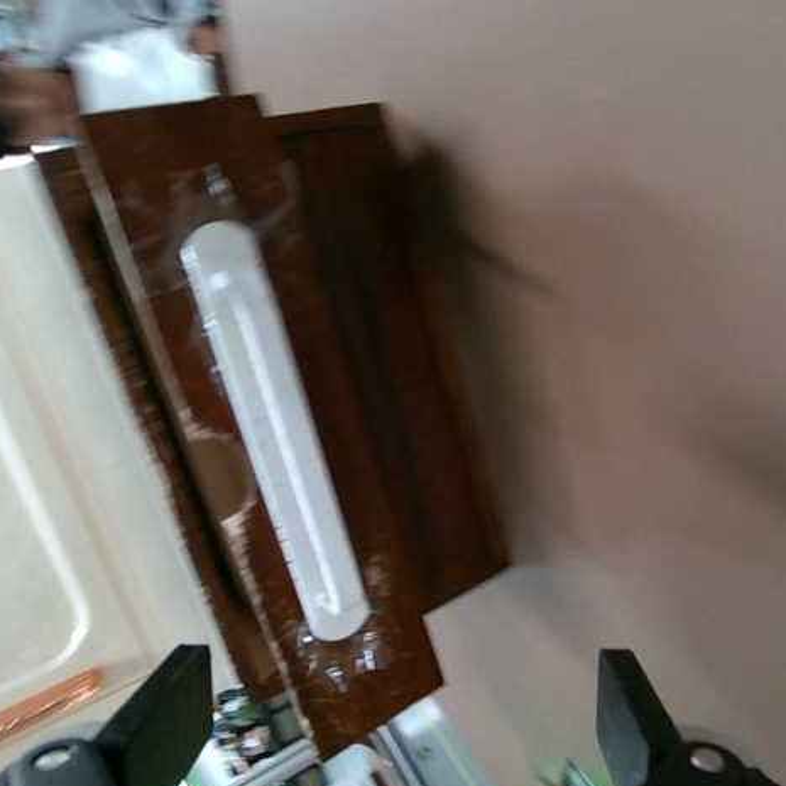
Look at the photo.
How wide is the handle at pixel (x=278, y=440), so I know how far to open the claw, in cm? ~3.4 centimeters.
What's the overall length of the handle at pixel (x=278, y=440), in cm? ~22.0 centimeters.
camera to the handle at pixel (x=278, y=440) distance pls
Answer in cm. ~30.8 centimeters.
